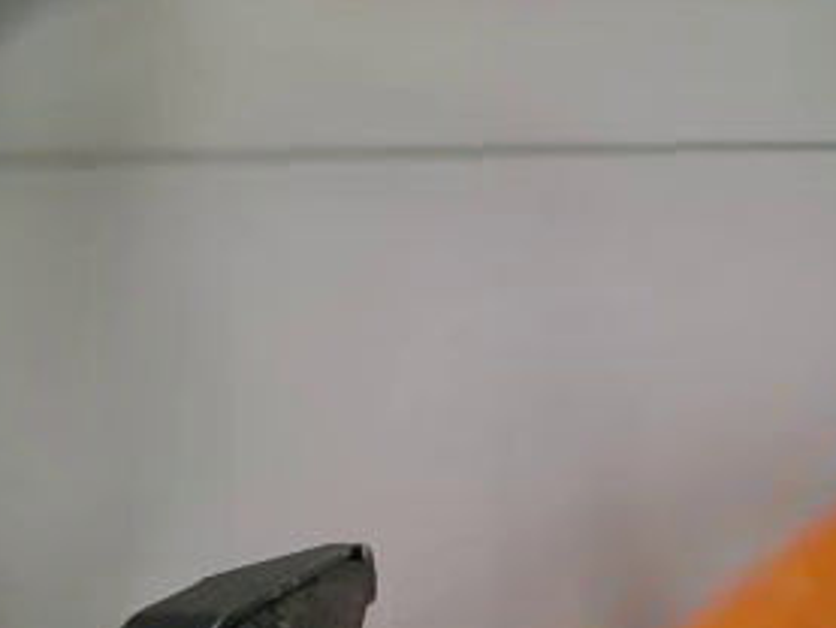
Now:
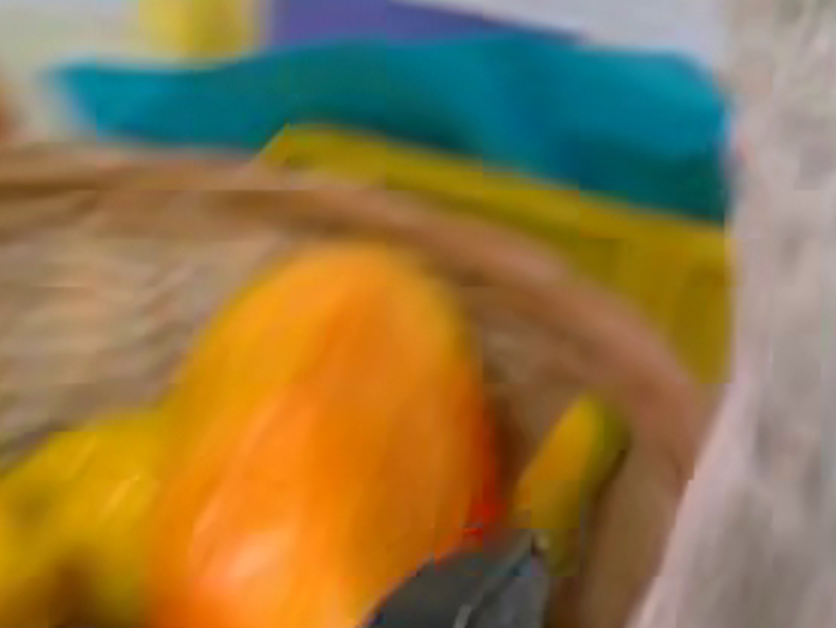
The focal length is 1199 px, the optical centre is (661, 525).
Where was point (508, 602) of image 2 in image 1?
on the gripper
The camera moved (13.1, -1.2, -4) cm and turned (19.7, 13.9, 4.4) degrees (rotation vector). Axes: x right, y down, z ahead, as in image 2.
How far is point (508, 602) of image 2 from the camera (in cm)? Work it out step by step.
Same point in image 1: it moves with the camera, so can't triangulate
Estimated depth ~ 8.7 cm
